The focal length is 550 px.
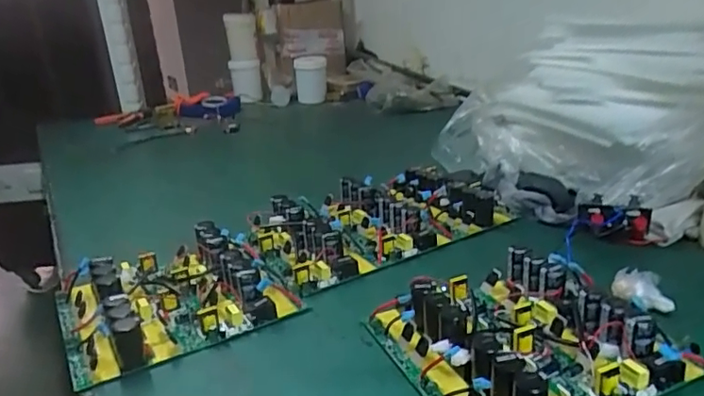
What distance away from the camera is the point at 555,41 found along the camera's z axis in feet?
3.560

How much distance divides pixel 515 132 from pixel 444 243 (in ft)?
1.492

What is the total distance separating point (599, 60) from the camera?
1.024 m

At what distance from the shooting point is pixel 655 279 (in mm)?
679

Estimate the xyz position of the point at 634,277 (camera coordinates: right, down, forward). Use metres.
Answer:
(0.346, 0.098, 0.676)

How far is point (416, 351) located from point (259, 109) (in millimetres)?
1645

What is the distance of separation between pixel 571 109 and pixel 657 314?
0.474 metres

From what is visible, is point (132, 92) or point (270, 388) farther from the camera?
point (132, 92)

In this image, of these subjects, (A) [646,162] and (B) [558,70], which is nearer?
(A) [646,162]

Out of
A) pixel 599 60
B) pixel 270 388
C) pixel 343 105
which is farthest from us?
pixel 343 105

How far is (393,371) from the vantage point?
585 millimetres

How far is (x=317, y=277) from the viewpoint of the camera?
0.763 metres

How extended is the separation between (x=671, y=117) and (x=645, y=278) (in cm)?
30.7

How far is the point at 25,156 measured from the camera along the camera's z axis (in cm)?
210.7

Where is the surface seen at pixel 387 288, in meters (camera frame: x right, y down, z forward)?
(0.048, 0.123, 0.749)

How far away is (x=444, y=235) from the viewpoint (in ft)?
2.889

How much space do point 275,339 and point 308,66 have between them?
4.983 ft

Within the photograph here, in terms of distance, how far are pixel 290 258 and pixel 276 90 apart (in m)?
1.334

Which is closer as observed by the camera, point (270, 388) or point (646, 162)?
point (270, 388)

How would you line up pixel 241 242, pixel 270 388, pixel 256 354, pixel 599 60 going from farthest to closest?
pixel 599 60 → pixel 241 242 → pixel 256 354 → pixel 270 388

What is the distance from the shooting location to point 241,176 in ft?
5.609

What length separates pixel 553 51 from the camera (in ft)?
3.587

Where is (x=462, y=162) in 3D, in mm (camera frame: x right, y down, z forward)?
(245, -78, 1219)
